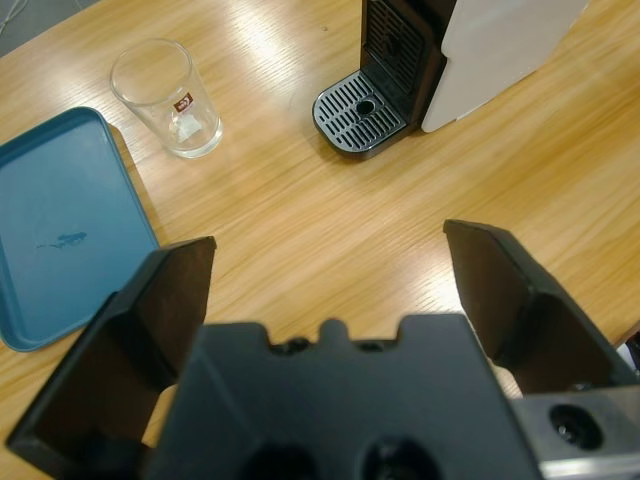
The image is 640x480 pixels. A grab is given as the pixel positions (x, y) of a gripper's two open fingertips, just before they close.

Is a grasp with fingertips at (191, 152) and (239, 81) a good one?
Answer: No

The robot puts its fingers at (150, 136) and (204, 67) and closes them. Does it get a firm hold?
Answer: Yes

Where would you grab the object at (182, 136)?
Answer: [[125, 120], [208, 71]]

